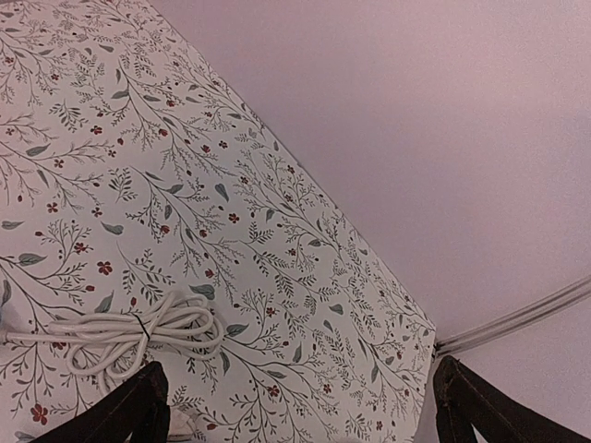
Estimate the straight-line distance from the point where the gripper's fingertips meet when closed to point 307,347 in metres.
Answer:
0.344

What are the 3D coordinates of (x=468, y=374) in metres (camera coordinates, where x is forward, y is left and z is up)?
(0.076, -0.051, -0.046)

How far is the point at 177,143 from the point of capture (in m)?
0.445

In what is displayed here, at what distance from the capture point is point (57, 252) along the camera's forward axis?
0.858 feet

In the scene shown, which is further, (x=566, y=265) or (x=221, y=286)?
(x=566, y=265)

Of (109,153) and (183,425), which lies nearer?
(183,425)

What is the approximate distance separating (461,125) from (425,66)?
11.4 centimetres

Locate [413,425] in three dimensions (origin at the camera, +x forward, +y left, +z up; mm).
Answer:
(459, -210, -372)

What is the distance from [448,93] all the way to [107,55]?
1.908ft

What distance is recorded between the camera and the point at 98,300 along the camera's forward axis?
10.65 inches

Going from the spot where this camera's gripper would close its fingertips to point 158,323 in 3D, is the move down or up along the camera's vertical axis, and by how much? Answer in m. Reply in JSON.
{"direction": "down", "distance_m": 0.047}

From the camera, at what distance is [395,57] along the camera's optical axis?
17.88 inches

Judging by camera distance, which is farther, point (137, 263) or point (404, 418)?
point (404, 418)

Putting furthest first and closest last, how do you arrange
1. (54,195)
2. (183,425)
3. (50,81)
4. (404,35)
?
(404,35), (50,81), (54,195), (183,425)

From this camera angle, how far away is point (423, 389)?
52.6cm

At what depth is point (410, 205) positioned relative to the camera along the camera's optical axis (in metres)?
0.566

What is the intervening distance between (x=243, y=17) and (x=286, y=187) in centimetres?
35.2

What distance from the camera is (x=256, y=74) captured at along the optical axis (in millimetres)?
574

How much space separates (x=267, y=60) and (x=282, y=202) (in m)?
0.280

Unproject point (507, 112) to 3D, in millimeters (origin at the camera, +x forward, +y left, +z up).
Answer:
(410, -340, 173)

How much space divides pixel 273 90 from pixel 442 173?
0.353 m

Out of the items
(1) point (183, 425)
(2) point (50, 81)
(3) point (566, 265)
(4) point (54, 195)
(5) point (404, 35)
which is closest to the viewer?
(1) point (183, 425)

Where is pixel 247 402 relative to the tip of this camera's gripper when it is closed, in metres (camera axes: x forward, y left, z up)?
(0.223, 0.059, -0.158)

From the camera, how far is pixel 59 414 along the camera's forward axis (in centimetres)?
18.8

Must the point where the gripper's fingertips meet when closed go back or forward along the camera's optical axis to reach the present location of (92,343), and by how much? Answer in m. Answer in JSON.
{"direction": "forward", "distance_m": 0.151}

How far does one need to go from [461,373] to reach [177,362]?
0.981 ft

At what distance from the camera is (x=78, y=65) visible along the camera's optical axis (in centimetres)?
37.9
